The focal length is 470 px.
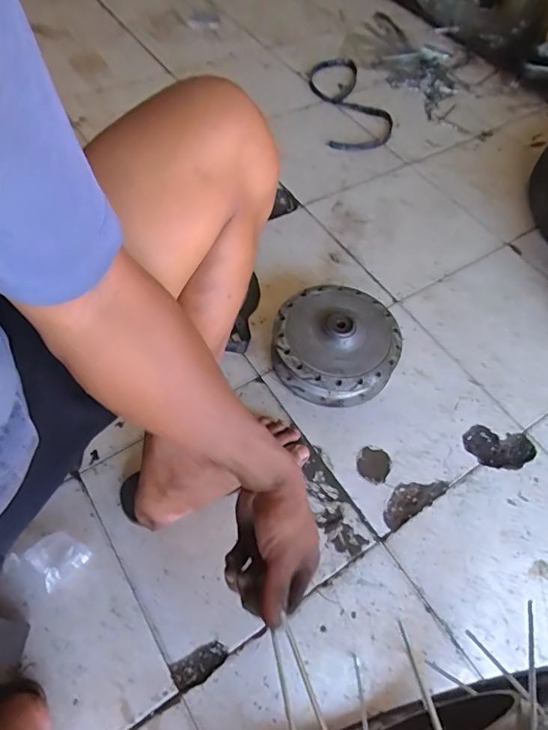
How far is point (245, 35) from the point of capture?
132.9 centimetres

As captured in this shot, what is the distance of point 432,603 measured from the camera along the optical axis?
0.589 metres

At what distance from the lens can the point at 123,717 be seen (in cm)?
51.0

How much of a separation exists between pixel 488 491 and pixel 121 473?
1.712 ft

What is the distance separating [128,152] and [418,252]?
2.252ft

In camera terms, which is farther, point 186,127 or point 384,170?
point 384,170

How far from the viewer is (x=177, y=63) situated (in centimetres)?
124.1

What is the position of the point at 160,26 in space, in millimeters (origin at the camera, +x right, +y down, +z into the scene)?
(-328, -979, 1348)

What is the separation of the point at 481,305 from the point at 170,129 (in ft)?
2.198

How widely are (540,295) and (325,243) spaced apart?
41.1cm

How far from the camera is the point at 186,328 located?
1.230ft

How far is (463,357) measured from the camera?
78.6 cm

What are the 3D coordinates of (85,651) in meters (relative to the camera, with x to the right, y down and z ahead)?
(-0.219, 0.334, 0.542)

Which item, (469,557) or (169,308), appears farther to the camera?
(469,557)

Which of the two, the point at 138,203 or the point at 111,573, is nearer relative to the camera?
the point at 138,203

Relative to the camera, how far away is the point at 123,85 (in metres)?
1.180

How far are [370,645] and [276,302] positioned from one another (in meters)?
0.530

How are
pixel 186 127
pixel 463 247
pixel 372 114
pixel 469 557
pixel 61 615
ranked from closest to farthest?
pixel 186 127 → pixel 61 615 → pixel 469 557 → pixel 463 247 → pixel 372 114

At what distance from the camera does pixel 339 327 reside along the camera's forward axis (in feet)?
2.297

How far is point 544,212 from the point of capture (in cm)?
97.0

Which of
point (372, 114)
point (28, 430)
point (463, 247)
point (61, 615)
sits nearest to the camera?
point (28, 430)

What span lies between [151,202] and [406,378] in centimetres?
52.1

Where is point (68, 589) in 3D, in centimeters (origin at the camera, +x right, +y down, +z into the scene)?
(-25.3, 27.6, 57.5)
